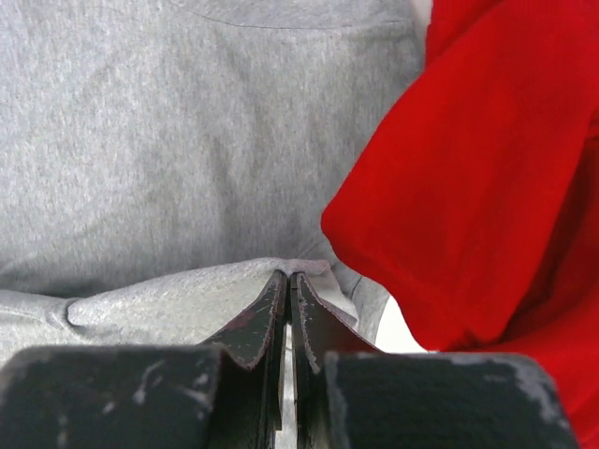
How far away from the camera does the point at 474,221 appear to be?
12.9cm

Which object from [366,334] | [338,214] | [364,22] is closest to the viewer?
[338,214]

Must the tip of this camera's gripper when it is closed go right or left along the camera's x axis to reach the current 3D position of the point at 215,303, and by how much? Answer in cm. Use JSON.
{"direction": "left", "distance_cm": 5.0}

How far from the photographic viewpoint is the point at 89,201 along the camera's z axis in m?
0.27

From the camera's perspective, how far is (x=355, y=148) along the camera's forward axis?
248 millimetres

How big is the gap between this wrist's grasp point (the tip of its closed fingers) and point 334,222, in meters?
0.03

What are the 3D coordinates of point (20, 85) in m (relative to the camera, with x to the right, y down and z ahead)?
(-0.196, -0.100, 0.254)

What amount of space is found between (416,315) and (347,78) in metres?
0.16

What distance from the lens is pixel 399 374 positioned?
0.03 meters

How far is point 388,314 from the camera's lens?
26.4 cm

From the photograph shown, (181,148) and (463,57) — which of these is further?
(181,148)

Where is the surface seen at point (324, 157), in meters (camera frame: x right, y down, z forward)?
(0.017, -0.048, 0.250)

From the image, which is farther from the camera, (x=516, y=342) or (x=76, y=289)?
(x=76, y=289)

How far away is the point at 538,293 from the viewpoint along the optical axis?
5.09 inches

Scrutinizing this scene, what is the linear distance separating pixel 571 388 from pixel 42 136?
330 mm

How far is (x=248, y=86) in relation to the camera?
245 mm

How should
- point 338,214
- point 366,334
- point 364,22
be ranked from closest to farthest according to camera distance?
point 338,214 < point 364,22 < point 366,334

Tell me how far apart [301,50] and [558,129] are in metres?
0.17

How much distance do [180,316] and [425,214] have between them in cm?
18.1

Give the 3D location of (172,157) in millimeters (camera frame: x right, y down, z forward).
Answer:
(-89, -49, 257)

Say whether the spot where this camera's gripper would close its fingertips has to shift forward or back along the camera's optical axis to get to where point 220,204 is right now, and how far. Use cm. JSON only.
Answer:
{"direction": "forward", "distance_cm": 11.0}

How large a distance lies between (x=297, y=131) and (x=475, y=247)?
0.15 metres

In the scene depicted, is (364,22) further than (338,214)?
Yes

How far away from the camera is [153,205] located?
0.26 meters

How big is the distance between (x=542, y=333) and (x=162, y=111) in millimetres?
247

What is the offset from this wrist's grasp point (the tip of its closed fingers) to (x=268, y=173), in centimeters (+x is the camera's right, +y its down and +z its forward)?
(-1.8, -5.8, 10.6)

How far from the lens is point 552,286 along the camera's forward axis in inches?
4.99
